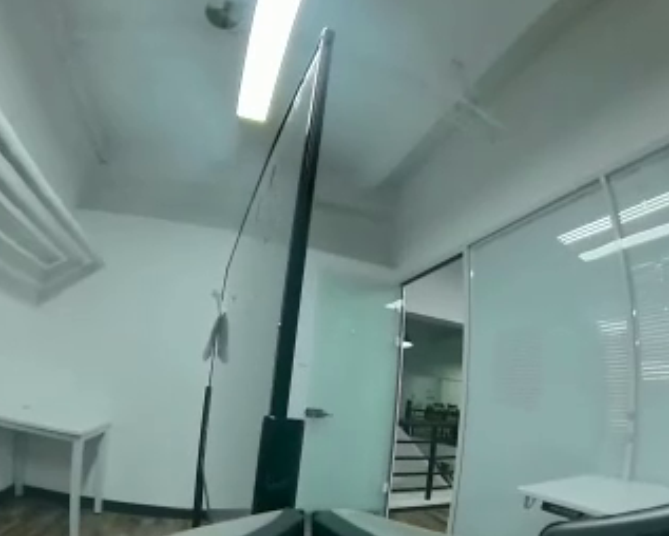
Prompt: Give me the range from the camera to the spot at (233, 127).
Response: 2.84 m.

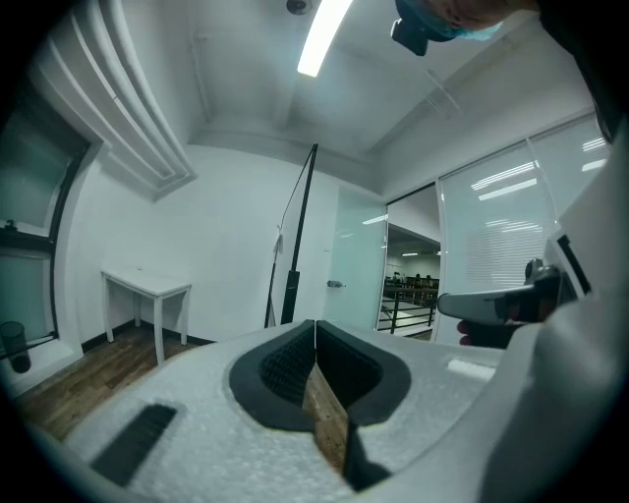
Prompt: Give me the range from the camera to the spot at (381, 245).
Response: 2.12 m.

